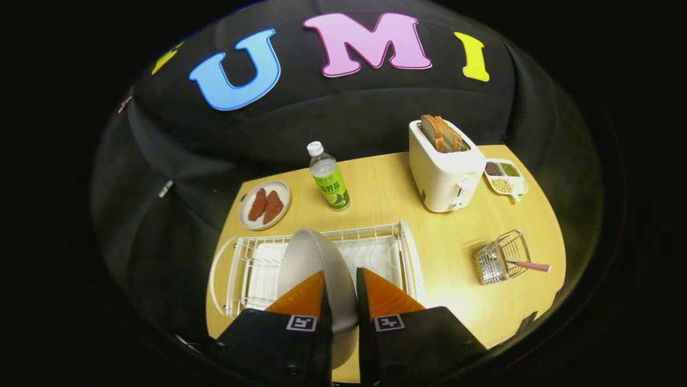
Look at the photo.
| wooden table pixel | <451, 279> |
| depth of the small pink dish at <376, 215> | can't see any small pink dish |
